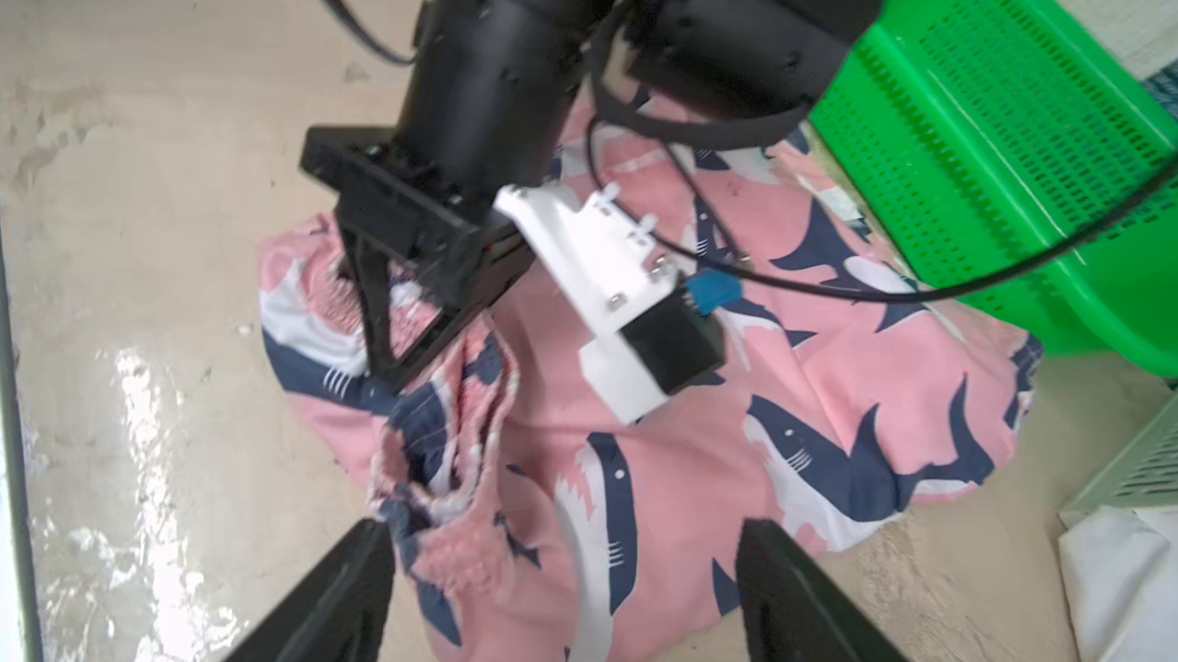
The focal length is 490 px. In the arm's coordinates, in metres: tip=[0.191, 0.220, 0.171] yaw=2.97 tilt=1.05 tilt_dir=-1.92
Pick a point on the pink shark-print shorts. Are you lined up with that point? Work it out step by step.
Pink shark-print shorts: at (748, 445)
Where the gripper would land, going straight down: (489, 575)
Error right in the image ≈ 0.135 m
Error up in the image ≈ 0.059 m
Image right, in the arm's axes = (cos(yaw), sin(yaw)) = (cos(2.97), sin(2.97)) = (-0.985, 0.171)
Image up, in the arm's axes = (-sin(yaw), cos(yaw)) = (-0.171, -0.985)
Move = error right × image right + error up × image up = 0.135 × (-0.985, 0.171) + 0.059 × (-0.171, -0.985) = (-0.143, -0.035) m
Goal = tip + move = (0.191, 0.220) + (-0.143, -0.035) = (0.048, 0.185) m
Length of the move = √((-0.143)² + (-0.035)²) = 0.147 m
Lined up (within 0.02 m)? 0.147 ≥ 0.02, so no
